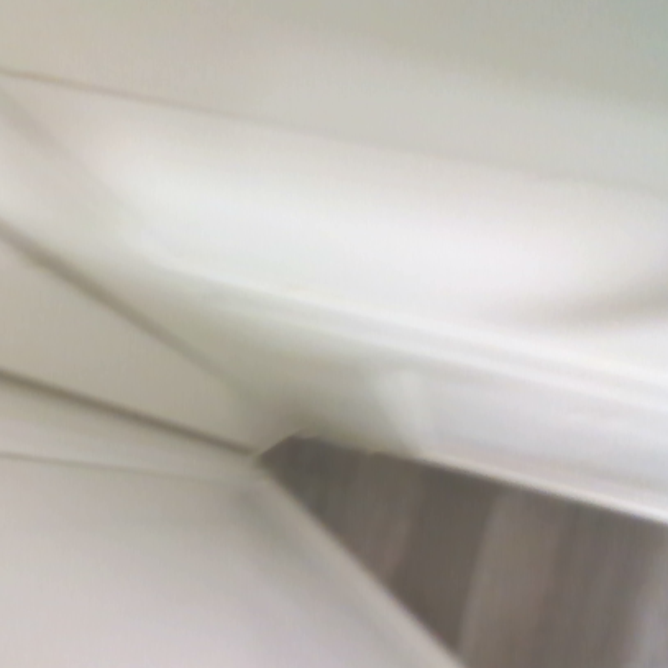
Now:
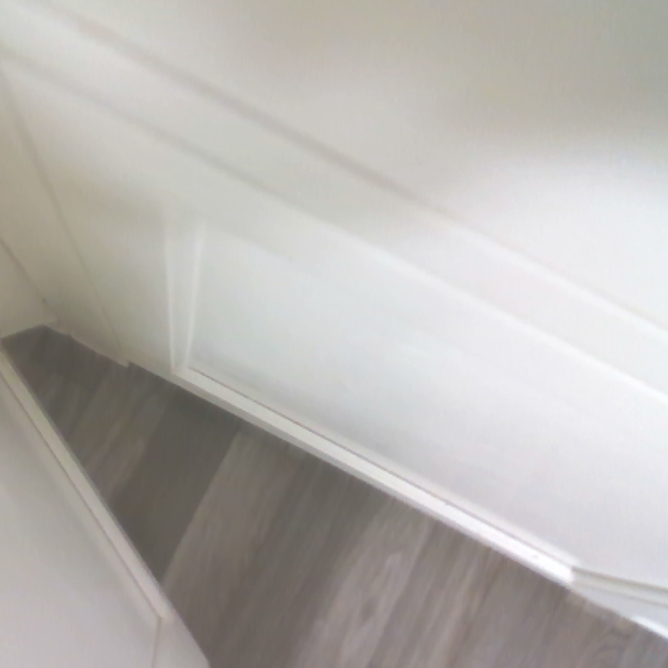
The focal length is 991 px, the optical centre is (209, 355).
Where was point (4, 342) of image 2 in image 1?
[260, 458]
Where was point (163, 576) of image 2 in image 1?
[459, 648]
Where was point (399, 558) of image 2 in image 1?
out of view
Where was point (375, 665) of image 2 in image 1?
out of view
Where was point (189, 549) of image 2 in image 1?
[477, 615]
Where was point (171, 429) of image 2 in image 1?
[431, 503]
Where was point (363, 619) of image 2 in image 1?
out of view
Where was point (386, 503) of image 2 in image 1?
[667, 533]
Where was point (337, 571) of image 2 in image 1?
[633, 612]
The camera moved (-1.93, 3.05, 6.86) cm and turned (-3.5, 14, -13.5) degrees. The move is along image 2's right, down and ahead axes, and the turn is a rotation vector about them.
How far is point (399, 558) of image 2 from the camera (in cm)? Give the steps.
Match in image 1: out of view, so can't triangulate
Estimated depth: about 84.3 cm
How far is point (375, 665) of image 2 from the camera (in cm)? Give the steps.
Match in image 1: out of view, so can't triangulate
Estimated depth: about 83.3 cm
